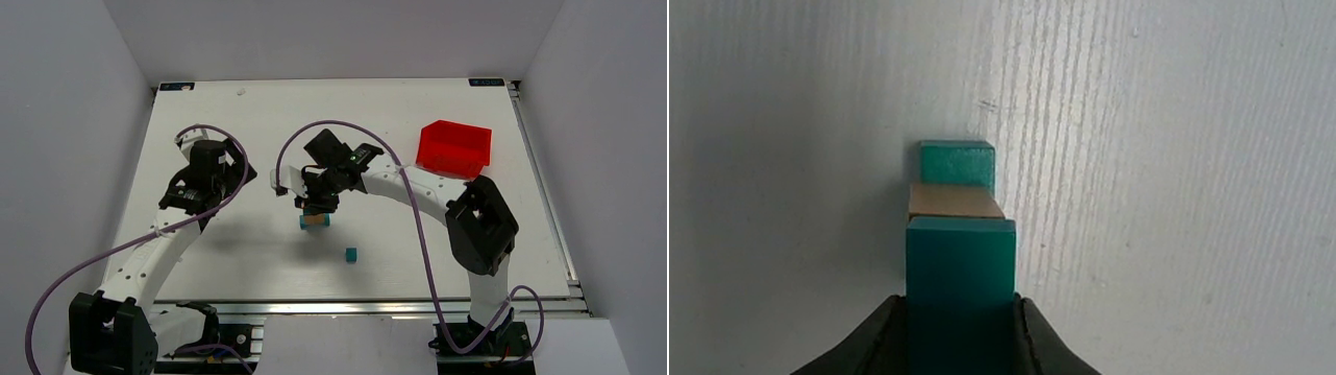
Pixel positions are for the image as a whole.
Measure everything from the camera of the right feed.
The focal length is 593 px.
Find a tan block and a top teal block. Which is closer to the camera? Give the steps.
Tan block: at (953, 201), depth ≈ 16.8 cm
Top teal block: at (956, 296), depth ≈ 13.6 cm
Compare the depths: 13.6 < 16.8
Closer: top teal block
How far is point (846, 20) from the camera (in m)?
0.20
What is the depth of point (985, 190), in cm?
18.9
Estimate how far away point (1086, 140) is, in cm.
22.3
